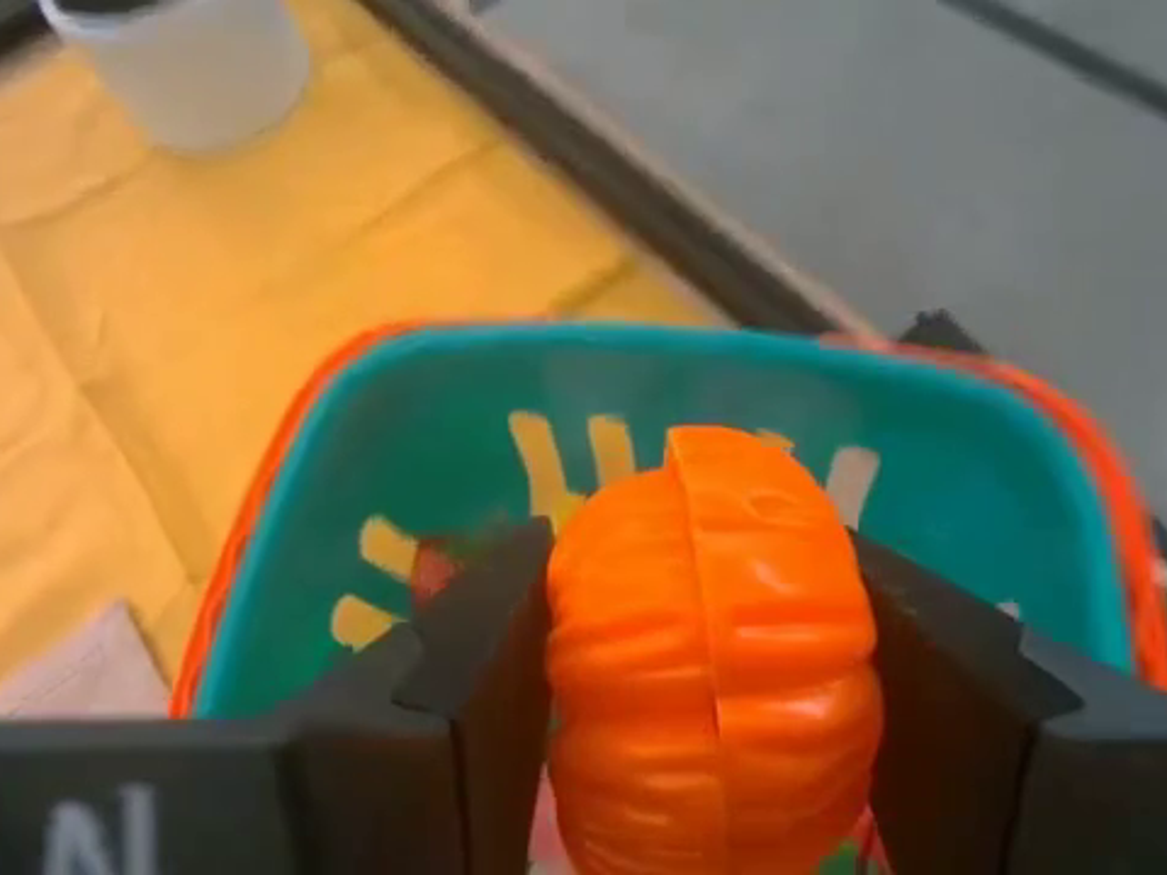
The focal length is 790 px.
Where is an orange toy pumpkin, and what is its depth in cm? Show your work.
Pixel: (713, 681)
Endpoints: (548, 650), (871, 650)
Apparent span = 871 - 548 = 323 px
True span ~ 3.3 cm
Depth = focal length * true span / apparent span = 790 * 3.3 / 323 = 8.1 cm
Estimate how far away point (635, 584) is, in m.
0.080
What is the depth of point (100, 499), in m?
0.324
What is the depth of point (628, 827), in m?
0.075
